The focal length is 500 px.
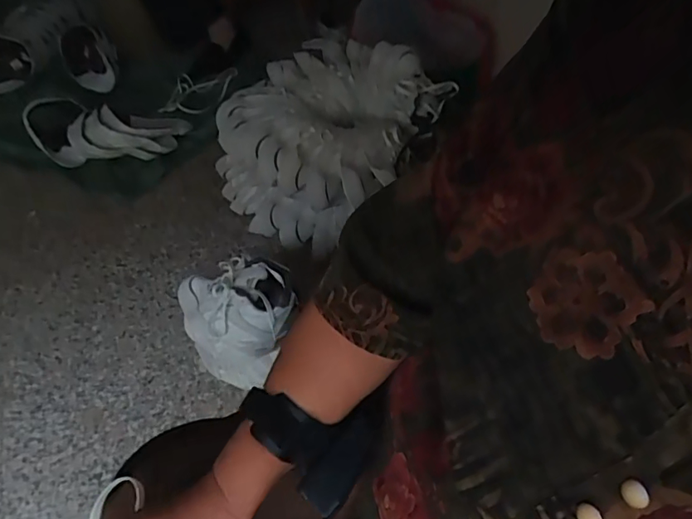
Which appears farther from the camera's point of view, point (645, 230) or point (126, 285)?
point (126, 285)

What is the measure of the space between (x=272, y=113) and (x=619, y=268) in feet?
2.723

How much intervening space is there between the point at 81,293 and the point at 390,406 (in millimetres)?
884

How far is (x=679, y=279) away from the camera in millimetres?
195

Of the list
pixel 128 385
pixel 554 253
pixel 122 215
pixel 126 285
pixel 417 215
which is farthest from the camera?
pixel 122 215

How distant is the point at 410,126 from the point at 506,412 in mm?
826

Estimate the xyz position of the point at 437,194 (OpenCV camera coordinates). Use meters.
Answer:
(0.054, -0.038, 0.297)

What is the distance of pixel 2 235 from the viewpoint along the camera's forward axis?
3.812 ft

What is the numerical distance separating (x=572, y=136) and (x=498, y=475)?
15.9cm

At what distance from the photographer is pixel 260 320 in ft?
2.421

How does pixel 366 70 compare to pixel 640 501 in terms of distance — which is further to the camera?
pixel 366 70

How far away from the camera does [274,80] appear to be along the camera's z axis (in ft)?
3.483

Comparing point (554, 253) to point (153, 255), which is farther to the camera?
point (153, 255)

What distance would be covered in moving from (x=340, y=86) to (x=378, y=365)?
2.660 feet

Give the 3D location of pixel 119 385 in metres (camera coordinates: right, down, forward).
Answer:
(-0.414, 0.231, 0.919)

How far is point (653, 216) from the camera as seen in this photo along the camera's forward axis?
0.641ft

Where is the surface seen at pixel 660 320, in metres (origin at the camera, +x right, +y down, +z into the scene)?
(0.127, 0.025, 0.203)

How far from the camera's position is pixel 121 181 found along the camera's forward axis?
4.191ft

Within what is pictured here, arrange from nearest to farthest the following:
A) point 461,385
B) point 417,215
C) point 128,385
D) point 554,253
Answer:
1. point 554,253
2. point 461,385
3. point 417,215
4. point 128,385

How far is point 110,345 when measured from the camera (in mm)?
972

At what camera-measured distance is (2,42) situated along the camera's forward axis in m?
1.533

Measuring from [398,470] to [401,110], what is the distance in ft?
2.475

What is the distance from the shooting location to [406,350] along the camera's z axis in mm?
368
